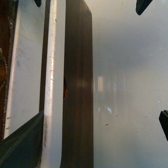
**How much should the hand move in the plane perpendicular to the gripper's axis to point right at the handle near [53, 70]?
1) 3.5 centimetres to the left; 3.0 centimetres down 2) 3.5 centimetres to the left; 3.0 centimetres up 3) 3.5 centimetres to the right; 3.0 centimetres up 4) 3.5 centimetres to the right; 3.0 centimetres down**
2) 3.5 centimetres to the left; 3.0 centimetres up

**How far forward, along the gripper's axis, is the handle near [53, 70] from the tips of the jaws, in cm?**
1.4 centimetres.

